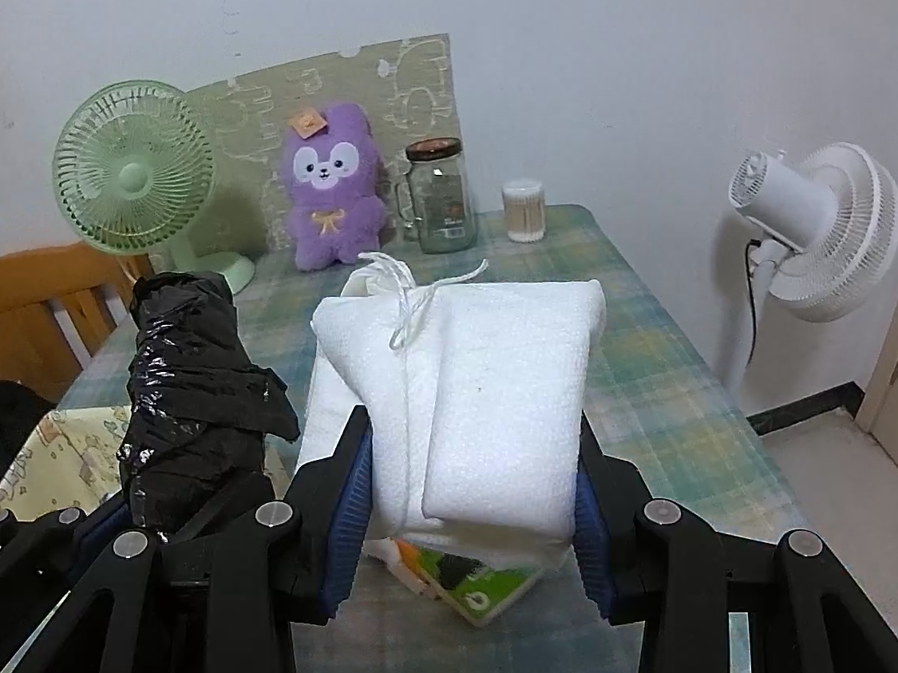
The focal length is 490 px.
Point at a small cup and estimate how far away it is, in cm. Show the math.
Pixel: (520, 197)
Endpoints: (521, 179), (527, 242)
Size in the image = √((527 − 521)² + (242 − 179)²) = 63 px
True size ≈ 8.3 cm
Depth = focal length × true size / size in the image = 490 × 8.3 / 63 = 64.6 cm
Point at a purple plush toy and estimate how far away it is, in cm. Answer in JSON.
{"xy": [330, 168], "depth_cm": 61.1}
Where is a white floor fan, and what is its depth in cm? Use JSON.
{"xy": [827, 211], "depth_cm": 56.4}
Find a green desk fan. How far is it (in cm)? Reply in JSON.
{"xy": [135, 168], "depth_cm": 45.3}
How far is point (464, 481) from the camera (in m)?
0.088
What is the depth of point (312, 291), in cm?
59.9
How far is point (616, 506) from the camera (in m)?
0.078
